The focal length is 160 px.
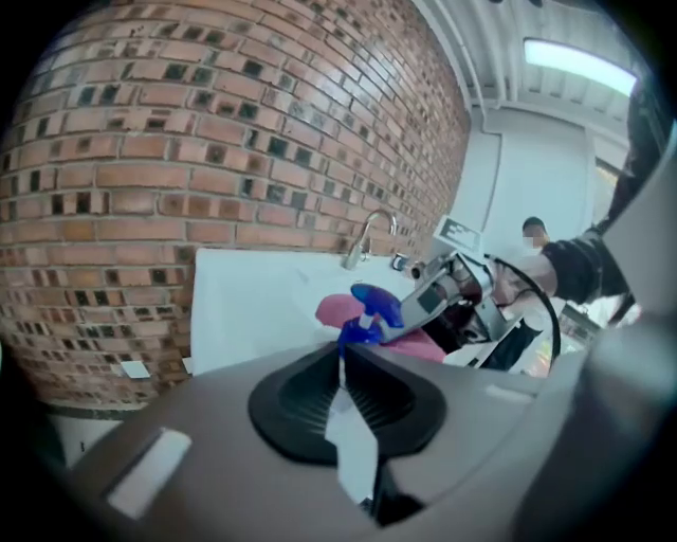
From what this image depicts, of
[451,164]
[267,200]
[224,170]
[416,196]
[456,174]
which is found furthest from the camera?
[456,174]

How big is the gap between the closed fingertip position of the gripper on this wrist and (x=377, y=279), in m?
0.576

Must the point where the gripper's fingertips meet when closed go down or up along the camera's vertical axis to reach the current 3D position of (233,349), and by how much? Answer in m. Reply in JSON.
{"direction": "down", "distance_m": 0.070}

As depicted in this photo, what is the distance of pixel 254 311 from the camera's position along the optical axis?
0.288m

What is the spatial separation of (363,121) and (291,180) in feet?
1.165

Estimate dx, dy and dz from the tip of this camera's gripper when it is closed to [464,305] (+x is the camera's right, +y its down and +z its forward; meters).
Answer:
(0.140, -0.008, 0.046)

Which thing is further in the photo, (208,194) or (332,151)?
(332,151)

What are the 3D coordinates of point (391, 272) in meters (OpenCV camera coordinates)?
(0.280, 0.031, 0.818)

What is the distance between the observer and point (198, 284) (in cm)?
26.0

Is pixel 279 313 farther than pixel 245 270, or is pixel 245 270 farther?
pixel 245 270

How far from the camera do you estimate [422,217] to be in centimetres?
103.4

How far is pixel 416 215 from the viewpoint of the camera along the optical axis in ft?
3.131

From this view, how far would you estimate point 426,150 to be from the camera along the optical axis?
0.754 metres

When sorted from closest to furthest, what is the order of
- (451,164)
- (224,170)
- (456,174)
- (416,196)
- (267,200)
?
(224,170) < (267,200) < (416,196) < (451,164) < (456,174)

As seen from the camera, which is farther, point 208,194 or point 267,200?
point 267,200

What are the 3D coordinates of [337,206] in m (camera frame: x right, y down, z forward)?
(-0.004, -0.215, 0.553)

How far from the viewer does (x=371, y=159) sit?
21.57 inches

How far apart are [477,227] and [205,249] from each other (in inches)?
77.11

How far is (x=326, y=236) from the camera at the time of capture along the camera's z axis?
1.896 ft

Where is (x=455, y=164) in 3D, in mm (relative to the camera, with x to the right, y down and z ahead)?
(1051, -924, 1104)

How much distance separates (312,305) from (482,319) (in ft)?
1.101

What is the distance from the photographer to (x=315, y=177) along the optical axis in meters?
0.451

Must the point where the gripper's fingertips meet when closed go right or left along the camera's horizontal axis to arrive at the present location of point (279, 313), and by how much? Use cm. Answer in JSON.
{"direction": "left", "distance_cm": 13.2}

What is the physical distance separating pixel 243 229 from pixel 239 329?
0.273m

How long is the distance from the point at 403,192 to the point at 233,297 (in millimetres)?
865

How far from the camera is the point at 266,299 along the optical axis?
13.10 inches

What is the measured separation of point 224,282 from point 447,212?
1.805m
